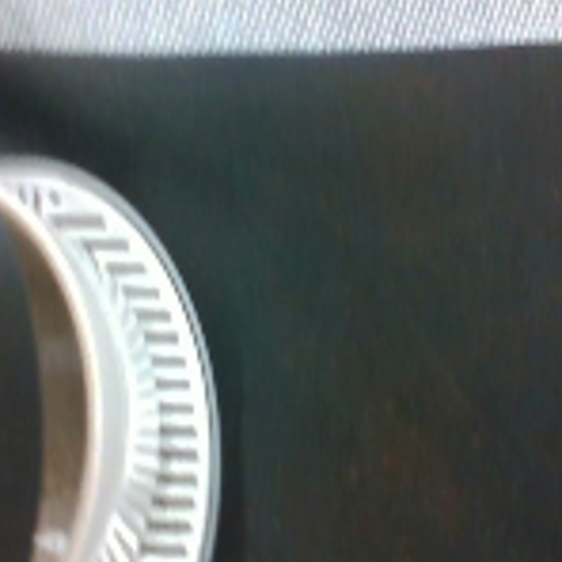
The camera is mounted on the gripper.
Q1. I need to know which of the point at (465, 476) and the point at (32, 415) is farther from the camera.
A1. The point at (465, 476).

Q2. What distance is the point at (377, 66) from the camera at? No need to be exact.
A2. 381 mm.

Q3. distance between the point at (465, 476) and the point at (195, 484)? No need to be exact.
A3. 106 mm.

Q4. Distance from the point at (472, 244) to the point at (544, 115)? No need to be exact.
A4. 46 mm.

Q5. What's the depth to the point at (472, 244)? No need to be exact.
A5. 373 mm.

Q6. From the camera, how far is the point at (184, 77)? No need to be exact.
A6. 382 mm.

Q7. How much distance separates the camera from the point at (195, 484)? No need to be exact.
A7. 342 mm.

Q8. What is the depth value of the point at (544, 115)? No need to be exact.
A8. 377 mm.

